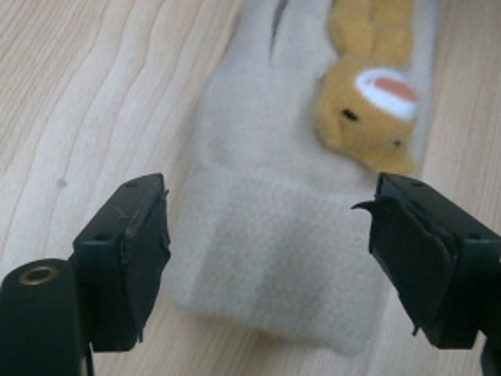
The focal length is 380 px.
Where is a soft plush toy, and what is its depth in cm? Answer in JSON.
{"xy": [366, 101], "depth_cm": 12.6}
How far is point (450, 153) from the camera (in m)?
0.186
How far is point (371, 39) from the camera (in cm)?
15.1
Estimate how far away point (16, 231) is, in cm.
15.9
